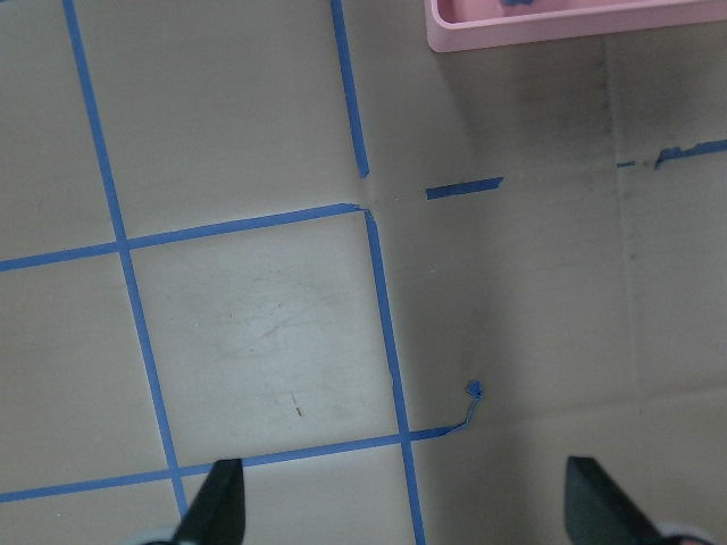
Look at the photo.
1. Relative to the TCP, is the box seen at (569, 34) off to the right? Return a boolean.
True
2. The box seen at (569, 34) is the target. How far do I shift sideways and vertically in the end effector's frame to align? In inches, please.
6.4 in right, 9.1 in up
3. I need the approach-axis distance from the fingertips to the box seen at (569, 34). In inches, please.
12.4 in
